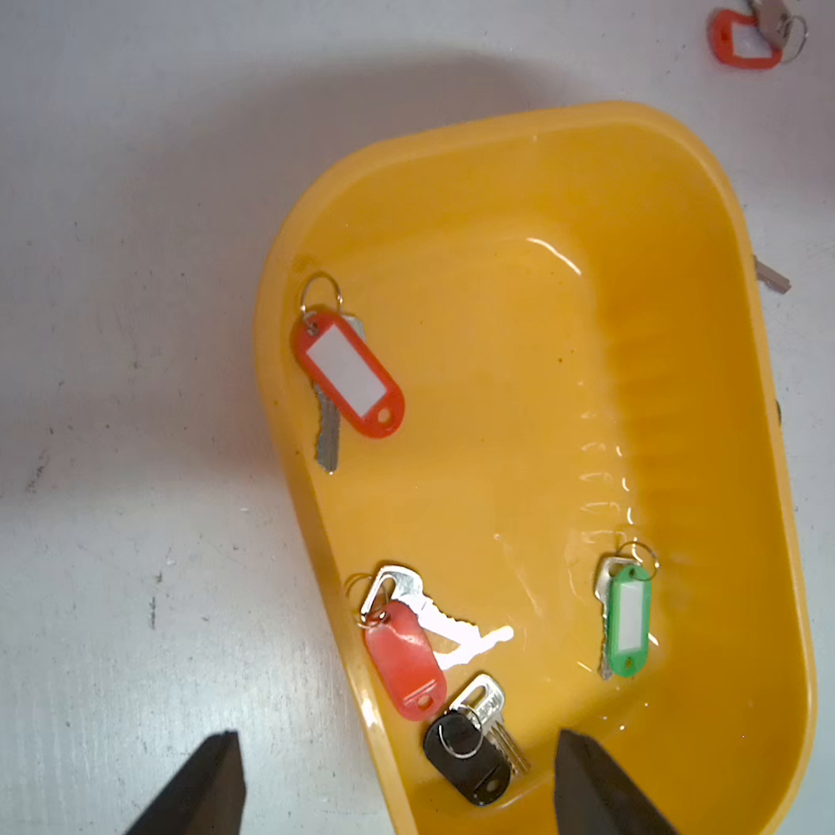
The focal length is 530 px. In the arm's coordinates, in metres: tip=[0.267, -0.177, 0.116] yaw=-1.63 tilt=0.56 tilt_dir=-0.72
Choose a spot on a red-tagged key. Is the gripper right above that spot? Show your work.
Red-tagged key: at (402, 656)
Going straight down, the gripper lands at: (292, 605)
Offset right in the picture: about 0.041 m
Offset up in the picture: about -0.021 m
Picture right, in the arm's axes = (cos(yaw), sin(yaw)) = (cos(-1.63), sin(-1.63)) = (-0.059, -0.998)
Picture up, in the arm's axes = (-sin(yaw), cos(yaw)) = (0.998, -0.059)
Move = offset right * picture right + offset up * picture up = 0.041 * (-0.059, -0.998) + (-0.021) * (0.998, -0.059) = (-0.023, -0.040) m
Target = tip + move = (0.267, -0.177) + (-0.023, -0.040) = (0.244, -0.217) m
Length of the move = sqrt((-0.023)^2 + (-0.040)^2) = 0.046 m
Lined up (within 0.02 m)? 0.046 >= 0.02, so no
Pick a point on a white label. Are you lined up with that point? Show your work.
White label: at (347, 374)
Going straight down, the gripper lands at: (292, 605)
Offset right in the picture: about 0.019 m
Offset up in the picture: about 0.078 m
Picture right, in the arm's axes = (cos(yaw), sin(yaw)) = (cos(-1.63), sin(-1.63)) = (-0.059, -0.998)
Picture up, in the arm's axes = (-sin(yaw), cos(yaw)) = (0.998, -0.059)
Move = offset right * picture right + offset up * picture up = 0.019 * (-0.059, -0.998) + 0.078 * (0.998, -0.059) = (0.077, -0.024) m
Target = tip + move = (0.267, -0.177) + (0.077, -0.024) = (0.344, -0.201) m
Length of the move = sqrt(0.077^2 + (-0.024)^2) = 0.081 m
Lined up (within 0.02 m)? 0.081 >= 0.02, so no
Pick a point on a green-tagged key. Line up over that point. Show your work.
Green-tagged key: at (626, 620)
Going straight down, the gripper lands at: (292, 605)
Offset right in the picture: about 0.150 m
Offset up in the picture: about -0.021 m
Picture right, in the arm's axes = (cos(yaw), sin(yaw)) = (cos(-1.63), sin(-1.63)) = (-0.059, -0.998)
Picture up, in the arm's axes = (-sin(yaw), cos(yaw)) = (0.998, -0.059)
Move = offset right * picture right + offset up * picture up = 0.150 * (-0.059, -0.998) + (-0.021) * (0.998, -0.059) = (-0.030, -0.148) m
Target = tip + move = (0.267, -0.177) + (-0.030, -0.148) = (0.237, -0.325) m
Length of the move = sqrt((-0.030)^2 + (-0.148)^2) = 0.151 m
Lined up before moving (within 0.02 m)? 0.151 >= 0.02, so no
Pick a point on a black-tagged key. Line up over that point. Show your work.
Black-tagged key: at (464, 760)
Going straight down, the gripper lands at: (292, 605)
Offset right in the picture: about 0.068 m
Offset up in the picture: about -0.065 m
Picture right, in the arm's axes = (cos(yaw), sin(yaw)) = (cos(-1.63), sin(-1.63)) = (-0.059, -0.998)
Picture up, in the arm's axes = (-sin(yaw), cos(yaw)) = (0.998, -0.059)
Move = offset right * picture right + offset up * picture up = 0.068 * (-0.059, -0.998) + (-0.065) * (0.998, -0.059) = (-0.069, -0.064) m
Target = tip + move = (0.267, -0.177) + (-0.069, -0.064) = (0.198, -0.241) m
Length of the move = sqrt((-0.069)^2 + (-0.064)^2) = 0.094 m
Lined up before moving (within 0.02 m)? 0.094 >= 0.02, so no
